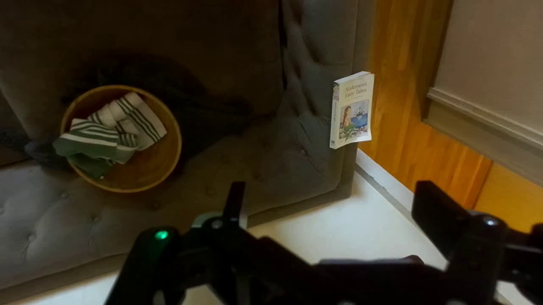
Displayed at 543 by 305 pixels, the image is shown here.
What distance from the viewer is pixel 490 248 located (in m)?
0.094

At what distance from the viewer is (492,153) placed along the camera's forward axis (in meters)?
1.618

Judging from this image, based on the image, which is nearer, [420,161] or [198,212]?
[198,212]

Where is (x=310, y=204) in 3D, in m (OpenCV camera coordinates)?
(0.131, 0.180, 1.114)

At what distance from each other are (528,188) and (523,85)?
1.100 m

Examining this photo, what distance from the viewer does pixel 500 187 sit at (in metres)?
2.387

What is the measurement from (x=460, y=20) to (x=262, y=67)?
1.352 meters

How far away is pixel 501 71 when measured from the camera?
1.489 metres

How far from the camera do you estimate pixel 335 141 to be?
91.2cm

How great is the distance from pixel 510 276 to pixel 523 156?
5.606 feet

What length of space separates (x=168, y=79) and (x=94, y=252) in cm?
52.3

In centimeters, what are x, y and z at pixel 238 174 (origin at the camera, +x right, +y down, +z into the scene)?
(-11.6, 6.5, 102.6)

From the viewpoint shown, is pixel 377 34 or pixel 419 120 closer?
pixel 377 34

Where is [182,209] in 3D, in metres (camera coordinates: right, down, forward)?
(-0.276, 0.164, 0.939)

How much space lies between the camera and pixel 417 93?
2.102 metres

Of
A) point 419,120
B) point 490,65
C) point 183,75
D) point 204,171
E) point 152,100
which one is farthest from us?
point 419,120

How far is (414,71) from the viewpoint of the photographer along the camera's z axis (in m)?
1.976

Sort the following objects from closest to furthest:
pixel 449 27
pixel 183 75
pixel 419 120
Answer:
pixel 183 75 → pixel 449 27 → pixel 419 120

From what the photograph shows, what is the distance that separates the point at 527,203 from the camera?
2159 millimetres

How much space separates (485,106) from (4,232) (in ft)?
6.725

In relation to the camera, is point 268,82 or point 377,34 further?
point 377,34

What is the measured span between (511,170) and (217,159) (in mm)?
1428

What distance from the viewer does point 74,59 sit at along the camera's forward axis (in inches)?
32.35
